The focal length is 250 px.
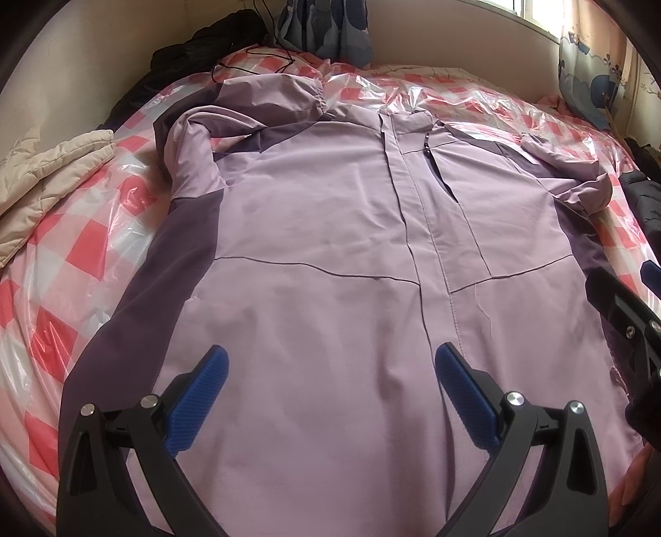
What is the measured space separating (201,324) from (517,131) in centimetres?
77.6

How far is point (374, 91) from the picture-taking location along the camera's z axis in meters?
0.514

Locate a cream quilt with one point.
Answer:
(46, 174)

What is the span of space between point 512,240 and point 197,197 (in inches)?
13.87

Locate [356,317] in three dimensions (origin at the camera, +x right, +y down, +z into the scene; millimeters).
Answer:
(17, 28, 172)

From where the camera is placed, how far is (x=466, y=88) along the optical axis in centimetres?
52.2

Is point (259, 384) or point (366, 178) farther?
point (366, 178)

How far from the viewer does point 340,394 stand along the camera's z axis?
13.8 centimetres

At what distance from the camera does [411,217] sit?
24.5 cm

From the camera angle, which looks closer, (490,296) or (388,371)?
(388,371)

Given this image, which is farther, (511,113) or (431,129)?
(511,113)

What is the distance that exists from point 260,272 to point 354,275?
75 mm

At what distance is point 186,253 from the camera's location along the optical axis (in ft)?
0.693

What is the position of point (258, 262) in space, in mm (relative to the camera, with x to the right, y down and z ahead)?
(-61, -12, 208)

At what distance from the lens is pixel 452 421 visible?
0.120 metres

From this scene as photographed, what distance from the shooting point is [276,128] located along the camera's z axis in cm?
37.7

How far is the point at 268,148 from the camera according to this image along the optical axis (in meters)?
0.357

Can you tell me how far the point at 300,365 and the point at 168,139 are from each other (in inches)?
14.07
